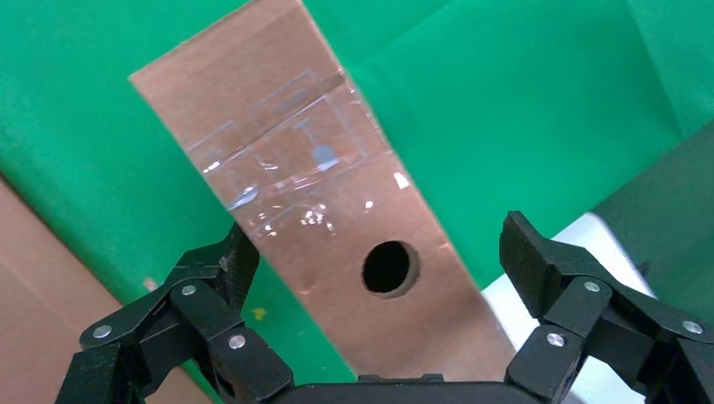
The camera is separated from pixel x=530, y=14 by 0.333m.
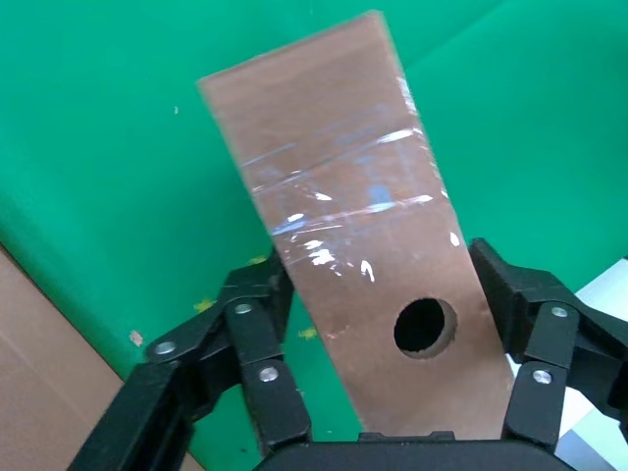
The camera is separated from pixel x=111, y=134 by 0.297m.
